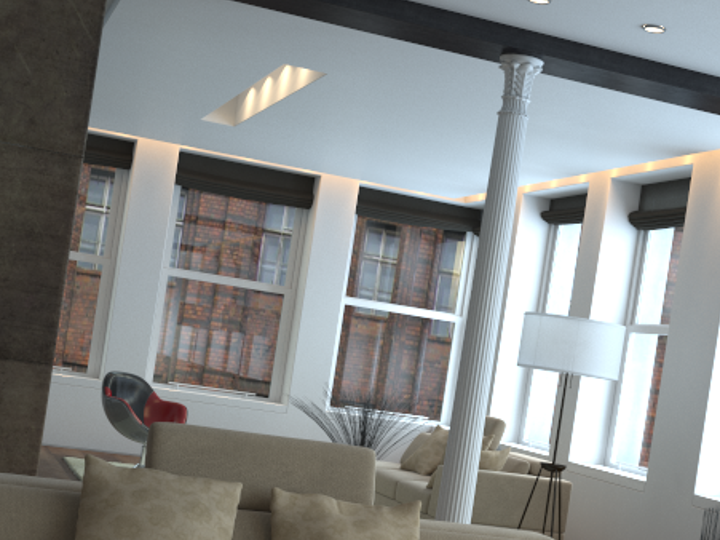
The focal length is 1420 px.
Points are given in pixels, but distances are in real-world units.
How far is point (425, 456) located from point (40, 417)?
198 inches

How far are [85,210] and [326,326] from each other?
8.50 feet

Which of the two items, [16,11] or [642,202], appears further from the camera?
[642,202]

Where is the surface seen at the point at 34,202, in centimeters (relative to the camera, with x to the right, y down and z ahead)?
(-154, -31, 689)

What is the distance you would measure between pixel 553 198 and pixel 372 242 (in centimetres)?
231

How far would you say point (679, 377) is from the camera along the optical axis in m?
9.84

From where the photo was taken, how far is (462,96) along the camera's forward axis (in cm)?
912

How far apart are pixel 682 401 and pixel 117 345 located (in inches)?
238

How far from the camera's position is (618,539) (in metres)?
10.3

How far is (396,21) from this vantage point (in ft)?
23.0

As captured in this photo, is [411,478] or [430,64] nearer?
[430,64]

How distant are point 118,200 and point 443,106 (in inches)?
213

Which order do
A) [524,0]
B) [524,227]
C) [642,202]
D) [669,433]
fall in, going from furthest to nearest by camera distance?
[524,227], [642,202], [669,433], [524,0]

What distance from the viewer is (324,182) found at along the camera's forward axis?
47.0 feet

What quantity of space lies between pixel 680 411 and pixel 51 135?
4.92 m

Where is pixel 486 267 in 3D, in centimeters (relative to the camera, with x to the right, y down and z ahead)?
(64, -1, 723)

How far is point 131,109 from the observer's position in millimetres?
11949

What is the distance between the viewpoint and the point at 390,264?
14.9m

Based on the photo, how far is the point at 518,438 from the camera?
13205 millimetres

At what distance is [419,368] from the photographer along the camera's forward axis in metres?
14.9

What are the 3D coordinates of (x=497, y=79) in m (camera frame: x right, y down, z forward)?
(0.81, -1.12, 8.43)

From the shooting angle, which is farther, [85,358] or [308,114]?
[85,358]

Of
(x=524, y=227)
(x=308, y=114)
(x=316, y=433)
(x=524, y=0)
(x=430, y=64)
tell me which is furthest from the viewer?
(x=316, y=433)
